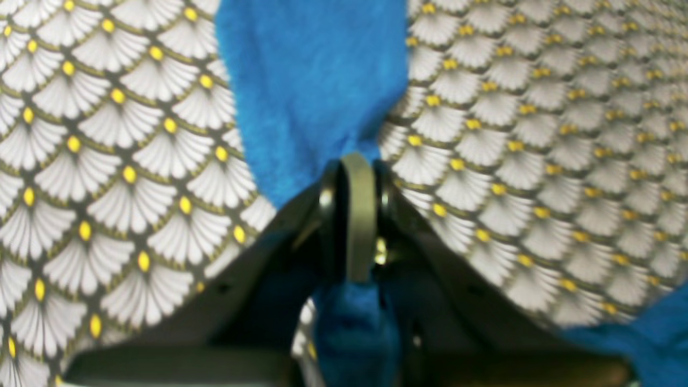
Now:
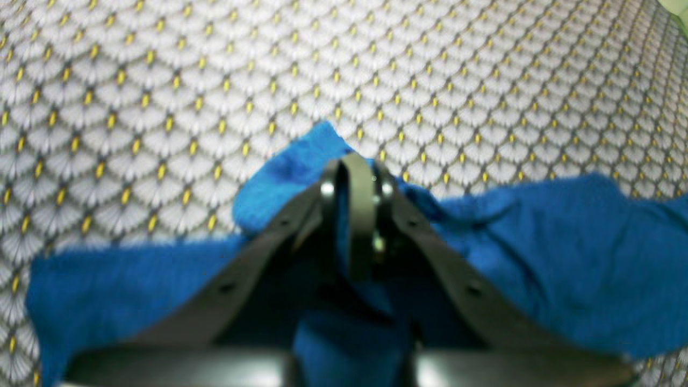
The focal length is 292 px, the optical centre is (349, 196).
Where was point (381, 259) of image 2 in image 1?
on the gripper
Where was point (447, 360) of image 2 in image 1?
on the gripper
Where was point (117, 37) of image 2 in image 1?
out of view
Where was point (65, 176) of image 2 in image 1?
out of view
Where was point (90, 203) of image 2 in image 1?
out of view
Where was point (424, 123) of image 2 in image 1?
hidden
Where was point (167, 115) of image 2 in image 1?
out of view
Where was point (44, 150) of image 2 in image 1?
out of view
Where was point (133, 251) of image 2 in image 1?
out of view
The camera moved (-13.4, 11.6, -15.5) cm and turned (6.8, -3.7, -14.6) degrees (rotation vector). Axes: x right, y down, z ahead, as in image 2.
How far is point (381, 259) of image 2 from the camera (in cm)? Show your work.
In image 1: it moves with the camera, so can't triangulate
Depth by eye ≈ 9.9 cm
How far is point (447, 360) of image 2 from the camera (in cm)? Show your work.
In image 1: it moves with the camera, so can't triangulate
Depth by eye ≈ 4.0 cm
